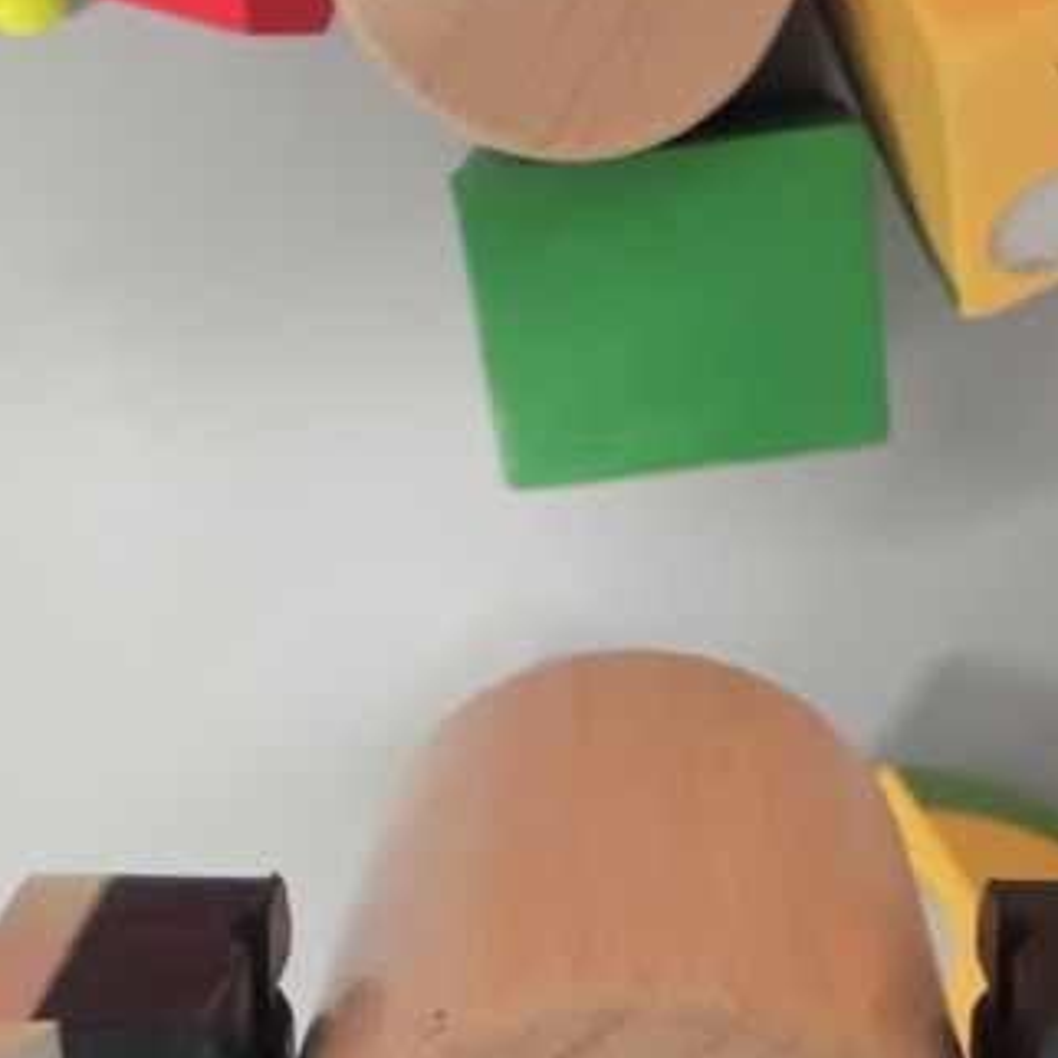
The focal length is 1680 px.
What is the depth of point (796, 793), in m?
0.115
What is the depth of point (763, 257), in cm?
16.6
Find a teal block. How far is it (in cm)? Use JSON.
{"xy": [671, 300], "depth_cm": 16.7}
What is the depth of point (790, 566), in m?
0.209
